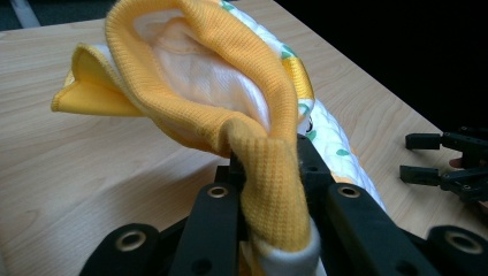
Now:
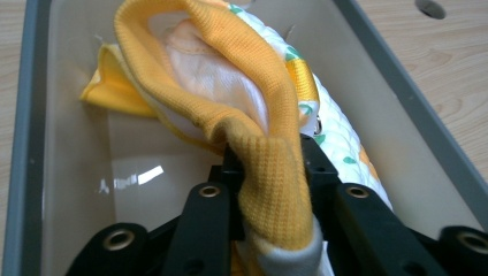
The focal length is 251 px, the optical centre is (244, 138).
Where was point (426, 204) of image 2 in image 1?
out of view
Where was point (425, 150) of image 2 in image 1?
out of view
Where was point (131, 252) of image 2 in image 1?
on the gripper
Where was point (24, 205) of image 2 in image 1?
out of view
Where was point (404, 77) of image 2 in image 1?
out of view
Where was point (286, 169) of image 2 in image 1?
moved
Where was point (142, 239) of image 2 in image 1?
on the gripper
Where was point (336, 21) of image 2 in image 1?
out of view
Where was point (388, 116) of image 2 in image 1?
out of view
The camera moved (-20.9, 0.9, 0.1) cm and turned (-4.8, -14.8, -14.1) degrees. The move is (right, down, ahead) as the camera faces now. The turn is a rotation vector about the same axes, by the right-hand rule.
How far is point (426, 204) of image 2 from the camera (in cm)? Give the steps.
Match in image 1: out of view, so can't triangulate
Depth ≈ 14.5 cm
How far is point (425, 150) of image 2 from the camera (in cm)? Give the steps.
Match in image 1: out of view, so can't triangulate
Depth ≈ 14.1 cm
